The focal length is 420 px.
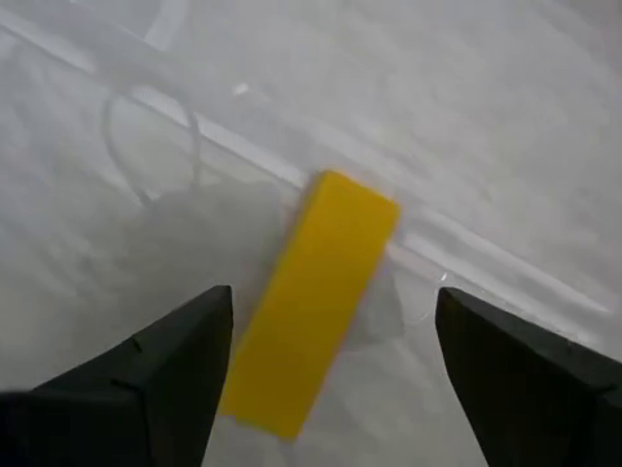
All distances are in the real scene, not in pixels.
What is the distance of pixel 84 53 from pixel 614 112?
0.597ft

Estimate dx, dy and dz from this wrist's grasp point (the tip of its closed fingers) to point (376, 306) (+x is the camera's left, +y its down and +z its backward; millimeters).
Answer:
(-15, 6, -33)

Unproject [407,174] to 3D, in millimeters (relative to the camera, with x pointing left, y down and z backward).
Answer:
(-32, -20, -143)

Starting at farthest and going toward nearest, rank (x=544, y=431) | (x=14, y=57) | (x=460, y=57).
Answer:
(x=460, y=57)
(x=14, y=57)
(x=544, y=431)

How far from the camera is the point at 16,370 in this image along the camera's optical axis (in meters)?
0.123

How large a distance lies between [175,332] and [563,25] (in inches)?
6.49

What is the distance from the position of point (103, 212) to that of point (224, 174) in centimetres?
3.9

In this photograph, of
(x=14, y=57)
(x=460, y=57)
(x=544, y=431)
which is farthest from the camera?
(x=460, y=57)

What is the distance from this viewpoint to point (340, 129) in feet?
0.455

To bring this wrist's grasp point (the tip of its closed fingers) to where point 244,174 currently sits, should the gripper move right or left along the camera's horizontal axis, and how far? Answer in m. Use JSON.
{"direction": "left", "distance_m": 0.028}

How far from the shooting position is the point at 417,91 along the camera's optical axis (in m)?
0.143

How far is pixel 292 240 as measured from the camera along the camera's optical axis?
0.124m

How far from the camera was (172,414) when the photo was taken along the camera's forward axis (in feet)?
0.221

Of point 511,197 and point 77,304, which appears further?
point 511,197

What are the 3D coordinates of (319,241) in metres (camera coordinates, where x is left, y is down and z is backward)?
(-0.002, 0.002, -0.124)

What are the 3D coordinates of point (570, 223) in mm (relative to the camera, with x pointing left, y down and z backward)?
(-94, -4, -154)

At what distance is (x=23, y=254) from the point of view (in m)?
0.122

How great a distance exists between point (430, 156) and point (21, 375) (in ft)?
0.481

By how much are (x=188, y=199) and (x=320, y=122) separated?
4.9 cm

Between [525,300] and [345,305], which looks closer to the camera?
[345,305]

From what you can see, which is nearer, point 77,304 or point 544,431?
point 544,431

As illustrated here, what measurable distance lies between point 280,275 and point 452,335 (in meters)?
0.049

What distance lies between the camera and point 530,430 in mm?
75

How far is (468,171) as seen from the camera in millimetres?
147

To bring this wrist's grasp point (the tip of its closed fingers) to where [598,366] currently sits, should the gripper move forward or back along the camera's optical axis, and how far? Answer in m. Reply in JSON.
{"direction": "back", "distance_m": 0.044}

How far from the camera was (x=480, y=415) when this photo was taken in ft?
0.306

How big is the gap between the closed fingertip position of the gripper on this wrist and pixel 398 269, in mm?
41
